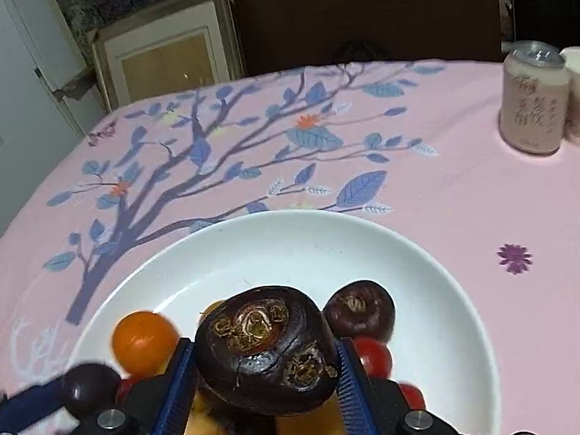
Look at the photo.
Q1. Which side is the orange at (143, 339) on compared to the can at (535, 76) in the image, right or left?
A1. left

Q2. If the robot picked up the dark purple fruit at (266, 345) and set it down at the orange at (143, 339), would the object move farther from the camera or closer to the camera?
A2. farther

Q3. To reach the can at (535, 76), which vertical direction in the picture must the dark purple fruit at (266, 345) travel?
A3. up

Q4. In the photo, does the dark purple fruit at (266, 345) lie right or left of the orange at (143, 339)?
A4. right

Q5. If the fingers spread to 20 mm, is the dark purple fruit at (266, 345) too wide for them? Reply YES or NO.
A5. YES

